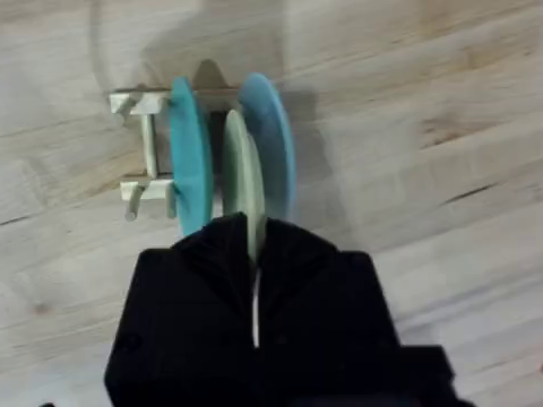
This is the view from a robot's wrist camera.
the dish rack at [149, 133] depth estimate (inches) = 12.3
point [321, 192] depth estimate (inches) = 14.6
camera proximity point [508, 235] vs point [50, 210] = point [50, 210]
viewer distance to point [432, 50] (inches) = 13.7
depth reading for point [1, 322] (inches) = 13.8
